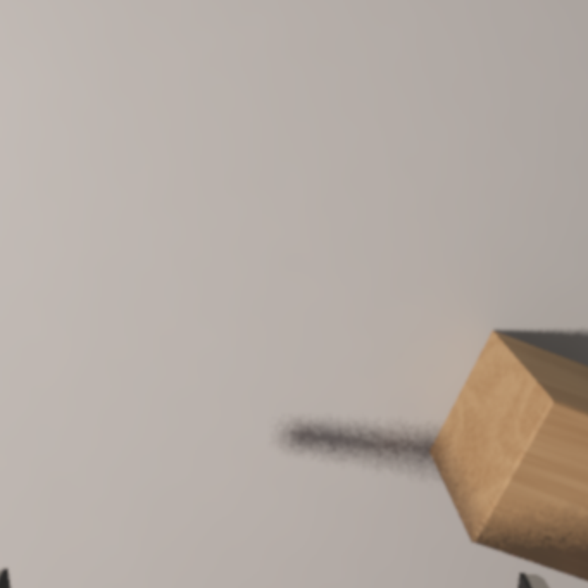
The point at (175, 323) has a depth from the camera of 168 mm.
The z-distance from the camera to the cube at (561, 462) is 148 mm.
The distance of the cube at (561, 462) from the point at (175, 323) is about 84 mm.
The range from the camera to the point at (425, 243) is 166 mm.
